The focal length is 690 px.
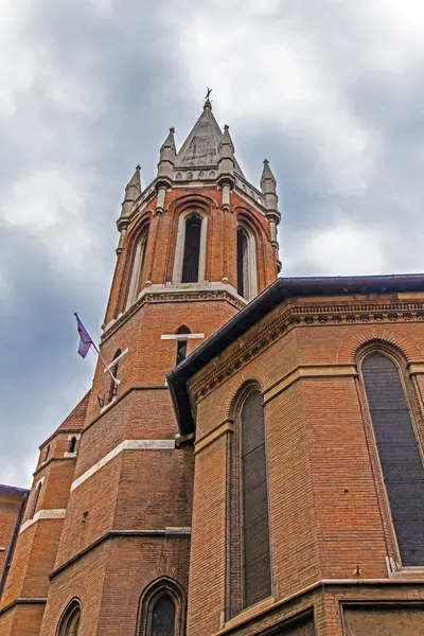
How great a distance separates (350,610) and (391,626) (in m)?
0.55

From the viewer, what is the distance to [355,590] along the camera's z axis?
9.20 m

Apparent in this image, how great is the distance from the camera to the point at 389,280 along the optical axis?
13.4 metres

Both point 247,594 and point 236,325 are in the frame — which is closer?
point 247,594

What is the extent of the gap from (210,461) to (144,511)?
12.6 ft

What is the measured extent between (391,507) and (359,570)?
1361mm

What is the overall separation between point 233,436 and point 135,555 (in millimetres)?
4283

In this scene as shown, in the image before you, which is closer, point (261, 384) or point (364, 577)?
point (364, 577)

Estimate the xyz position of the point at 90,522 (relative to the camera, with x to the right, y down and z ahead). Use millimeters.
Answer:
(-3030, 5093, 17188)

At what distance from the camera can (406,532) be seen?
10109 mm

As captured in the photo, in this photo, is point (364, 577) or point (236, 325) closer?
point (364, 577)

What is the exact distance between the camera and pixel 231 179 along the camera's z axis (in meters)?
27.6

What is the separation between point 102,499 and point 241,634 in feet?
25.4

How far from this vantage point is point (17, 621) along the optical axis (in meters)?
18.7

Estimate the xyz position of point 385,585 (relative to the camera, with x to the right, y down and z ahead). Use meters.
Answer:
(2.32, 3.58, 9.22)

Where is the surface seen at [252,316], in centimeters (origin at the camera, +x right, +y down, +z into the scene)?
(83, -3, 1395)

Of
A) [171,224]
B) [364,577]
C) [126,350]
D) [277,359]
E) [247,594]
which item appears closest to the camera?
[364,577]

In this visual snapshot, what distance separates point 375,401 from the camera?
470 inches

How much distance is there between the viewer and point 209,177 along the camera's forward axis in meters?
28.2

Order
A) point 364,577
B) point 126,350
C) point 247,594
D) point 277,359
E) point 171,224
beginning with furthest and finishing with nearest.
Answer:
1. point 171,224
2. point 126,350
3. point 277,359
4. point 247,594
5. point 364,577

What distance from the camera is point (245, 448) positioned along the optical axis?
1296cm

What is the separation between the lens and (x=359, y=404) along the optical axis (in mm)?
11688

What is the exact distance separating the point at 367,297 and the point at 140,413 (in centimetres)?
778
